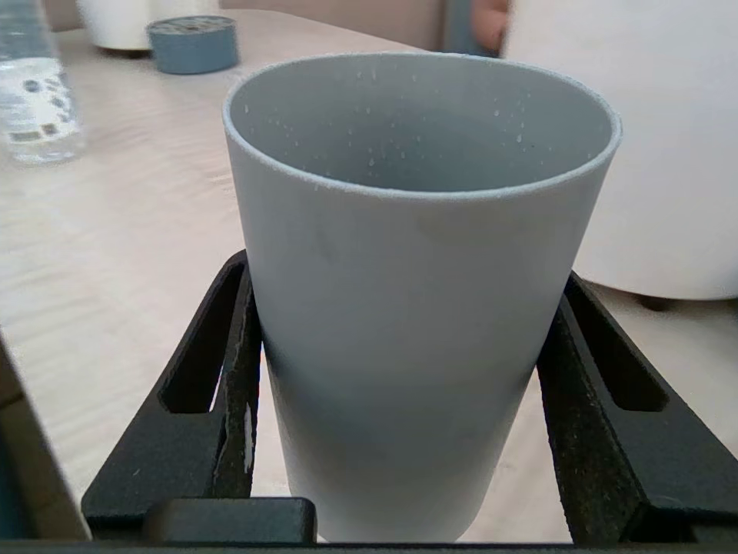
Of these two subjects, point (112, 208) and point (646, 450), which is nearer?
point (646, 450)

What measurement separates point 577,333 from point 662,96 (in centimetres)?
20.8

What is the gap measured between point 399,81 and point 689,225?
23.2 centimetres

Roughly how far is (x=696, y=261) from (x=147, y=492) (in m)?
0.314

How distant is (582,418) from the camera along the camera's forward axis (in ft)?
0.306

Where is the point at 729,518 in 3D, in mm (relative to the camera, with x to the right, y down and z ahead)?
(49, 33, 71)

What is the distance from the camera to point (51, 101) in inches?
18.16

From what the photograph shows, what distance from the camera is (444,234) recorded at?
0.072 m

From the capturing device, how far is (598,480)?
86 millimetres

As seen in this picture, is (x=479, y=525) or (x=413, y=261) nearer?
(x=413, y=261)

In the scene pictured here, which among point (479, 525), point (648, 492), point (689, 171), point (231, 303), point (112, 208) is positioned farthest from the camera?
point (112, 208)

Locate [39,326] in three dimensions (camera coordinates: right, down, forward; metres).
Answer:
(-0.205, 0.031, 0.300)

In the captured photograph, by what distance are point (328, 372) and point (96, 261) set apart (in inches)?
12.77

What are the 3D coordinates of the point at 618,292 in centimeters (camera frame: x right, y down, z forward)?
(16.3, 1.0, 33.8)

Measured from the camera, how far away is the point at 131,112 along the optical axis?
2.004ft

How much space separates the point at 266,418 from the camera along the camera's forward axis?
250 mm

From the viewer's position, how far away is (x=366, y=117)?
0.128m

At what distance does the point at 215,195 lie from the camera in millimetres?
438

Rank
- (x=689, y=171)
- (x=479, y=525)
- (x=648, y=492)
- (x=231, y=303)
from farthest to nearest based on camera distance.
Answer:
(x=689, y=171)
(x=479, y=525)
(x=231, y=303)
(x=648, y=492)

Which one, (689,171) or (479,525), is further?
(689,171)

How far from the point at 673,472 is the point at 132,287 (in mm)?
332

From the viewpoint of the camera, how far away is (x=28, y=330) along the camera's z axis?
11.72 inches

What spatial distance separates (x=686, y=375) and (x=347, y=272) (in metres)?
0.275
